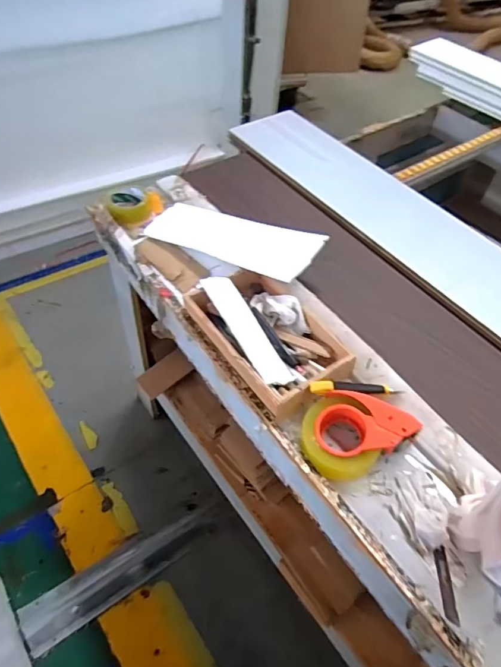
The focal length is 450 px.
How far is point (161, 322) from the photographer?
92.6 cm

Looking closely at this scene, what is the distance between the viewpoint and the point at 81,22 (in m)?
2.07

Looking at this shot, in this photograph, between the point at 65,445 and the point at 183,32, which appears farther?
the point at 183,32

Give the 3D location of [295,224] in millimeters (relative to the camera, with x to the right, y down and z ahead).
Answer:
(103, -246, 1021)

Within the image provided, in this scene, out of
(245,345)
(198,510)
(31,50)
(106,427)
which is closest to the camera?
(245,345)

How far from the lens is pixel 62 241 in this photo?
208.0cm

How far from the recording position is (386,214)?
3.492 feet

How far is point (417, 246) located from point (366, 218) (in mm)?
137

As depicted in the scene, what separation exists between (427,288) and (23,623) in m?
1.27

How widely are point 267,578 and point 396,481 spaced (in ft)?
2.60

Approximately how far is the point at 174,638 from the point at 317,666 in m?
0.38

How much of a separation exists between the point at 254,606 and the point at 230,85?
216.2cm

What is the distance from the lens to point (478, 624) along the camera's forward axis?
546 mm

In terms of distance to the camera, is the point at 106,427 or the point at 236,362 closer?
the point at 236,362

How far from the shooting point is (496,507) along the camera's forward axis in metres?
0.52

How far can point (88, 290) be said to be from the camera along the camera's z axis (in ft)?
6.37

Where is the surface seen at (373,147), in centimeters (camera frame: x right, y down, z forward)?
(40.7, -61.3, 149.3)

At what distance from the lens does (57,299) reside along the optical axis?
1922mm

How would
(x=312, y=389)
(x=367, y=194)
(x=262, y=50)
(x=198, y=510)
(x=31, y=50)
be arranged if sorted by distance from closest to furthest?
(x=312, y=389), (x=367, y=194), (x=198, y=510), (x=31, y=50), (x=262, y=50)

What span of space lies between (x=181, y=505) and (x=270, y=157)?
106.1cm

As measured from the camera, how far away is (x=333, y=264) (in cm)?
96.9

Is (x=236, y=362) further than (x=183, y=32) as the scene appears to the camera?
No

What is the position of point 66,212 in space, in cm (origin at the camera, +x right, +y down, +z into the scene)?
(-80.9, -53.2, 203.1)
